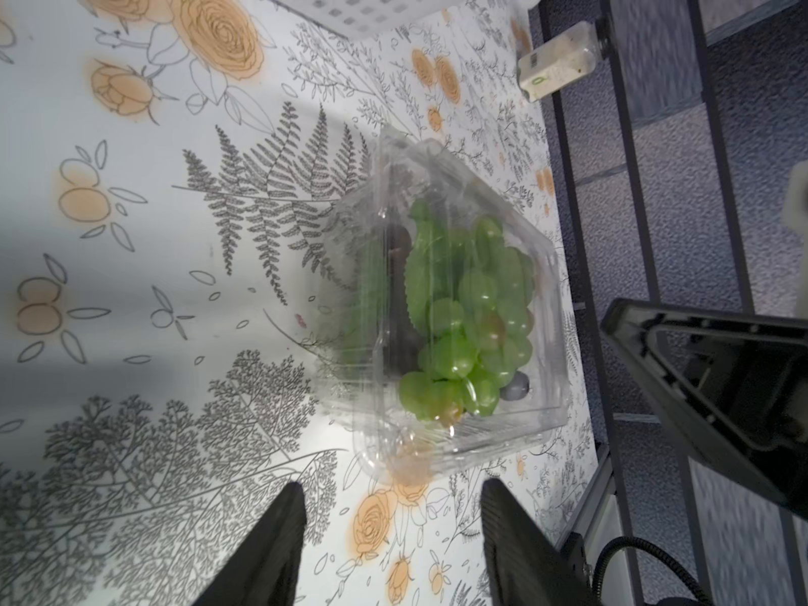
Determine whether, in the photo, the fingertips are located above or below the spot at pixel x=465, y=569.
above
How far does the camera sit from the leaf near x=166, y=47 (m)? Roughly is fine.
0.14
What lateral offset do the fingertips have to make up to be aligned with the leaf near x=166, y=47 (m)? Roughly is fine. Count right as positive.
-0.09
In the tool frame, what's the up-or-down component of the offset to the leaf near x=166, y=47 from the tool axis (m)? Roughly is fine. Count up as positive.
0.11
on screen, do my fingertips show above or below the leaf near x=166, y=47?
below
